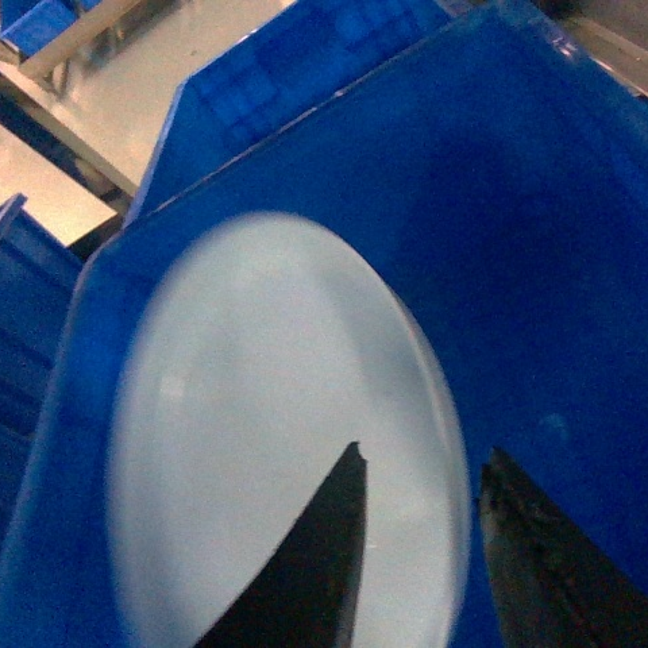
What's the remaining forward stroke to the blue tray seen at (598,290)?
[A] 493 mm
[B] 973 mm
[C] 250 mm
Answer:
C
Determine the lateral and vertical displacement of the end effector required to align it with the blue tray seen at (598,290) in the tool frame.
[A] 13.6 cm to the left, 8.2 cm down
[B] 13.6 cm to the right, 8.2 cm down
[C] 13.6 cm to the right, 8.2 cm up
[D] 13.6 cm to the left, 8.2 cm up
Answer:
B
